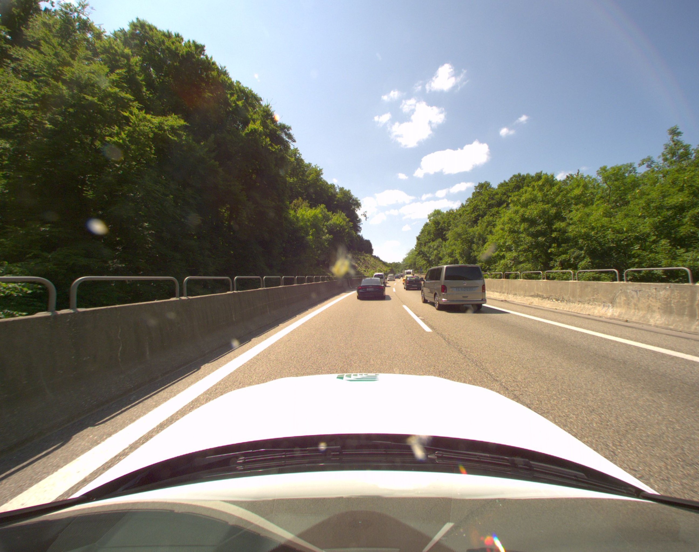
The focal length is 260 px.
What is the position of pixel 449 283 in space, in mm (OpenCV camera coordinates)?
(3720, 368, 10242)

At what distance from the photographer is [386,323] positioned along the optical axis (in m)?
8.18

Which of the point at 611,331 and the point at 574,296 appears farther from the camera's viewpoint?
the point at 574,296

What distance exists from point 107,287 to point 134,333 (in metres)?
20.1

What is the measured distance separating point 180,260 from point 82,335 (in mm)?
23435

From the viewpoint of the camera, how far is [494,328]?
7.17 meters

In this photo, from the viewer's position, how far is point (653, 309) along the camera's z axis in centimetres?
719

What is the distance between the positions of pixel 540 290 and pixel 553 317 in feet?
12.8

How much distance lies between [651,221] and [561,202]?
688cm

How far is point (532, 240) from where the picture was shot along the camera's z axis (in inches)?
748

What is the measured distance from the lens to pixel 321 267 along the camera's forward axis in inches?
3119

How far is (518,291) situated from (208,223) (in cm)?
3174

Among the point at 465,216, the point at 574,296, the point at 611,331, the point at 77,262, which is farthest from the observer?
the point at 465,216

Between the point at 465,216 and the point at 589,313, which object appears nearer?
the point at 589,313

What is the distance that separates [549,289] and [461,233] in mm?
31013

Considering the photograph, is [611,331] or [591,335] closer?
[591,335]

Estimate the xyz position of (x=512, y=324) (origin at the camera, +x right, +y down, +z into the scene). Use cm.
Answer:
(468, 145, 775)

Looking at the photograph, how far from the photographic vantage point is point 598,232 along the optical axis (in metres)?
14.9

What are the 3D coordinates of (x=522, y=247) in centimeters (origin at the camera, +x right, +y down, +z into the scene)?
(1497, -240, 2326)

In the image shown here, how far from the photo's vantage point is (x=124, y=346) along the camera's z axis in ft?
11.9

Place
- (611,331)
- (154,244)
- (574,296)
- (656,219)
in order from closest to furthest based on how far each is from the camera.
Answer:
(611,331), (574,296), (656,219), (154,244)

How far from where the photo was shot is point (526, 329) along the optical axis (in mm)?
6890

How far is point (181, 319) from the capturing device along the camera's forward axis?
4.74 meters
